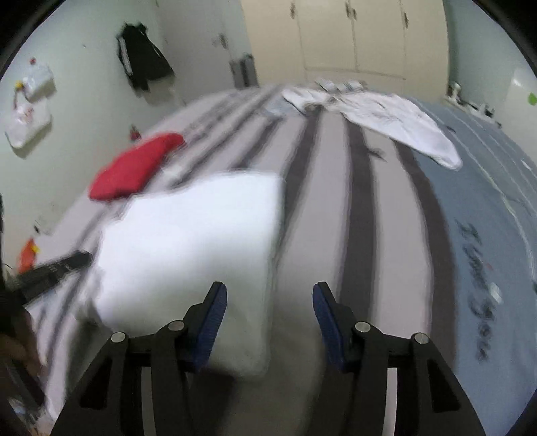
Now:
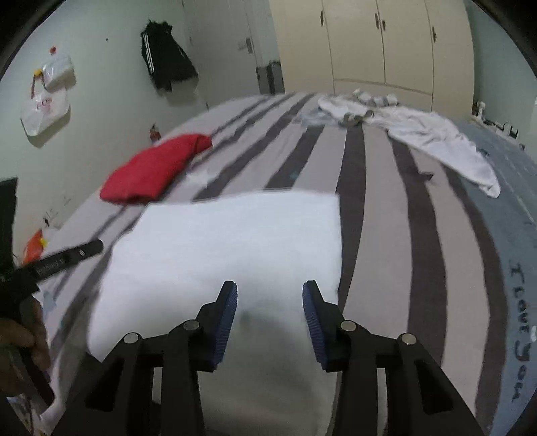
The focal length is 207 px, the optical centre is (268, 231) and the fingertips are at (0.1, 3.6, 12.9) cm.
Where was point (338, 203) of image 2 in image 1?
[279, 182]
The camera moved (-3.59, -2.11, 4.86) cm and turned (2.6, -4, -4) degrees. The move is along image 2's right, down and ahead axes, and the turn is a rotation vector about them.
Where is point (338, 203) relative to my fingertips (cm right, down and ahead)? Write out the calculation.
Match in image 1: (279, 182)
Lens distortion: too large to triangulate
Depth ≈ 22.3 cm
Right of the camera ≈ 8.0 cm
Down from the camera ≈ -3.2 cm
From the fingertips = (right, down, depth) − fingertips = (8.0, -3.2, 22.3) − (0.1, 3.6, 12.9) = (7.9, -6.8, 9.4) cm
If I closed now, would that point be between the fingertips? no
